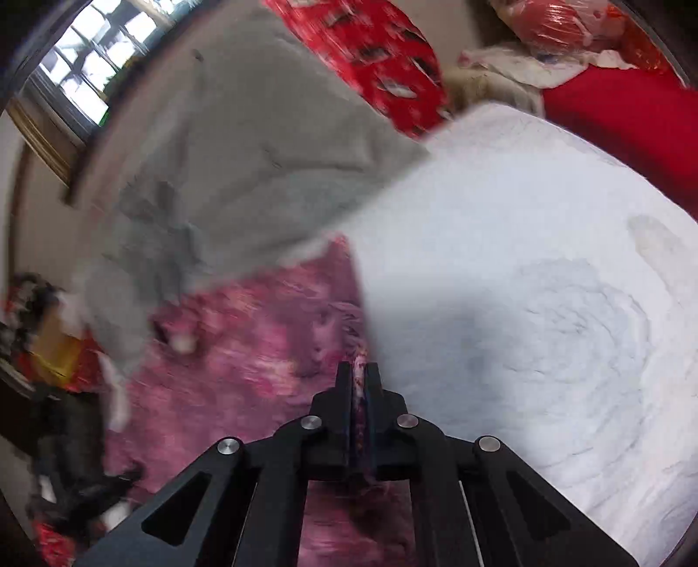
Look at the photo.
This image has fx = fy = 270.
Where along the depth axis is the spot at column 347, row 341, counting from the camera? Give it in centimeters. 14.7
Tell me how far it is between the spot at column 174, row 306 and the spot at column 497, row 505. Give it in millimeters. 355
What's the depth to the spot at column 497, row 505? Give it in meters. 0.042
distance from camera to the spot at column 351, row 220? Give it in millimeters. 242
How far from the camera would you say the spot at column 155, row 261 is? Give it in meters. 0.273
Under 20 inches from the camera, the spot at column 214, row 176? yes
